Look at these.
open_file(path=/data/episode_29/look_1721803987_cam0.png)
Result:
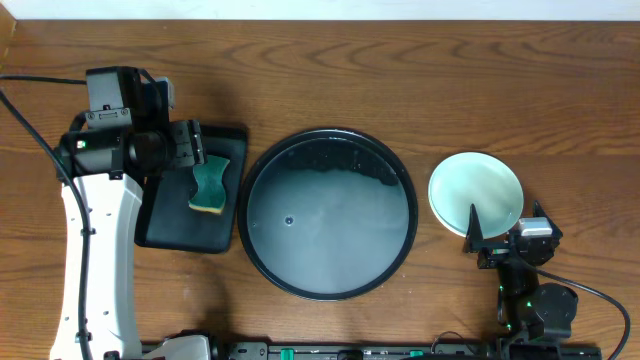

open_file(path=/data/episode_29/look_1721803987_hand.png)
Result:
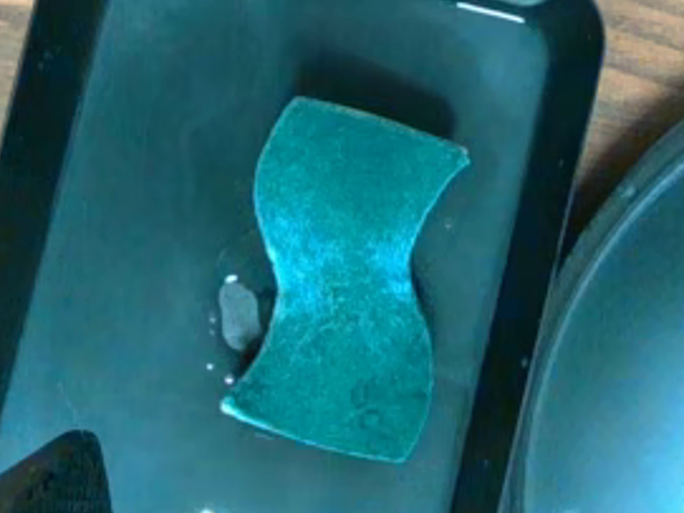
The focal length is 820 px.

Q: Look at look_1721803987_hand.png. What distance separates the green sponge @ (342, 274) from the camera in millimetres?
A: 283
